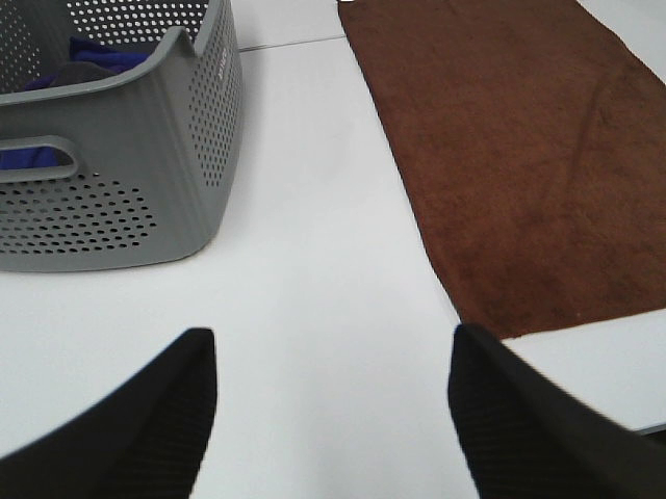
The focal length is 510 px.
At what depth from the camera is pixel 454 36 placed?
69.1 cm

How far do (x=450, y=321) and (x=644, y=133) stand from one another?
12.66 inches

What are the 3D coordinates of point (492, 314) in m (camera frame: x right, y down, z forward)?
(0.128, 0.070, 0.409)

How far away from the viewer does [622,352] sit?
0.384 m

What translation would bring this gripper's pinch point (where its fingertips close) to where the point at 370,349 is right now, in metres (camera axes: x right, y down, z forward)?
(0.031, 0.063, 0.274)

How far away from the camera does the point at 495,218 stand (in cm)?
47.5

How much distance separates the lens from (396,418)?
0.359m

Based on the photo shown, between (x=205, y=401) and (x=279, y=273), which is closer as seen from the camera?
(x=205, y=401)

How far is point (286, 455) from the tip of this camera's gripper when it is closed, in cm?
25.8

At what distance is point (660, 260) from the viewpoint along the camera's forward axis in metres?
0.436

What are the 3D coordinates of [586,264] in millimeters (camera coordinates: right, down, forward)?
(215, 32, 437)

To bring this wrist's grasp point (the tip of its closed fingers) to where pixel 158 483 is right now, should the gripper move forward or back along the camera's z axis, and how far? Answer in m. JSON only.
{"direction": "back", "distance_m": 0.037}

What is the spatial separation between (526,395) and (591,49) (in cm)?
68.9

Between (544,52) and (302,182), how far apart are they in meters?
0.372

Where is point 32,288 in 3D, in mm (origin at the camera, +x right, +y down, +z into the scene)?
(-258, 53, 449)

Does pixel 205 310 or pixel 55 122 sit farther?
pixel 205 310

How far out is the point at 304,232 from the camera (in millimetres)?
477

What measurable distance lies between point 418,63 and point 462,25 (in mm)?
114

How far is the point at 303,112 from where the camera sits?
0.599 m

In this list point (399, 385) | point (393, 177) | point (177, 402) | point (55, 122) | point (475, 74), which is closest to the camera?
point (177, 402)

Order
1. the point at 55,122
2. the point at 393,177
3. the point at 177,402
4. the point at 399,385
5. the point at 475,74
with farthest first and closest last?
the point at 475,74
the point at 393,177
the point at 399,385
the point at 55,122
the point at 177,402

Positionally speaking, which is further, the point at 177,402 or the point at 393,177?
the point at 393,177

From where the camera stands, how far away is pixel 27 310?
434 millimetres

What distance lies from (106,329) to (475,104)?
44.7 cm

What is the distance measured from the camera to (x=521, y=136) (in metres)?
0.549

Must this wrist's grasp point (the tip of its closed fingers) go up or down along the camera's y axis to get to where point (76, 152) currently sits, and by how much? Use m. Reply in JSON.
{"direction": "up", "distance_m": 0.082}

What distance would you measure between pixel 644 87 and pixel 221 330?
0.542 metres
